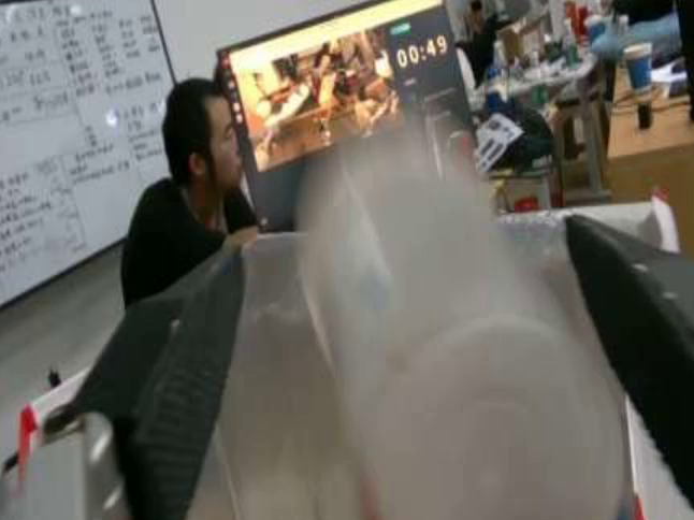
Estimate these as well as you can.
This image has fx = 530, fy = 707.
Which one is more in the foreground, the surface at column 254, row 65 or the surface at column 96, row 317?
the surface at column 254, row 65
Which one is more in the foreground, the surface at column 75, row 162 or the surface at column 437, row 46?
the surface at column 437, row 46
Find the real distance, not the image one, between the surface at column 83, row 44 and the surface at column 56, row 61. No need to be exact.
16 cm
